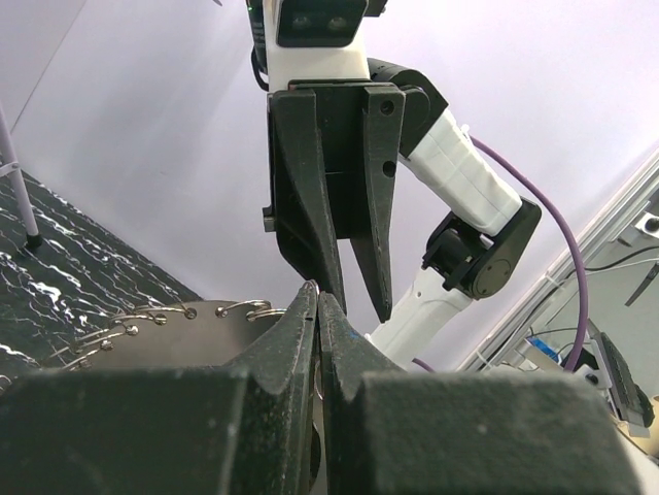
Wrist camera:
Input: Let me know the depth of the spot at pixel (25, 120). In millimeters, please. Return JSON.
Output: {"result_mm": 801}
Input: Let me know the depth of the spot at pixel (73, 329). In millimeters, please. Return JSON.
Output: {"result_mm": 512}
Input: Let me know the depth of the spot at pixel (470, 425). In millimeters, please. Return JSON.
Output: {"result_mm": 31}
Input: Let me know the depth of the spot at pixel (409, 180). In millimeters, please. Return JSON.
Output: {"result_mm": 787}
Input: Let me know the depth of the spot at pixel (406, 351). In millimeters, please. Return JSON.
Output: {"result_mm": 512}
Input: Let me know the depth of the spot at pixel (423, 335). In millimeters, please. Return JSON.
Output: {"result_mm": 507}
